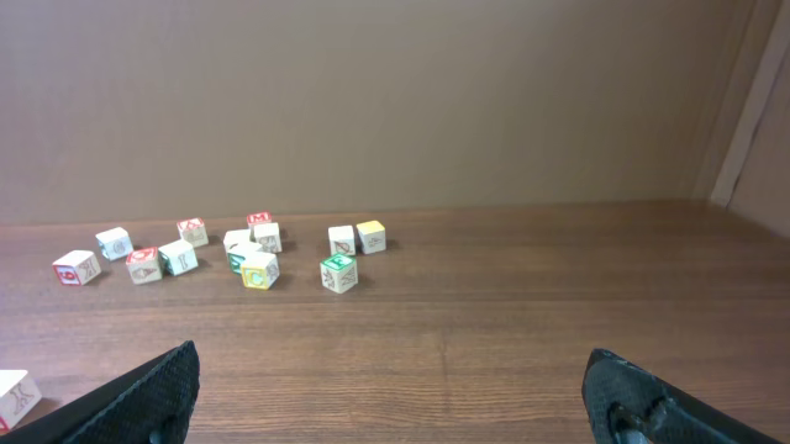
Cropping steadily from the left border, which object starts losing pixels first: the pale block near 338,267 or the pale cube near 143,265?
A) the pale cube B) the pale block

A) the pale cube

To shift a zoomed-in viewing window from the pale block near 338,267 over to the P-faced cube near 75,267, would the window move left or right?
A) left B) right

A) left

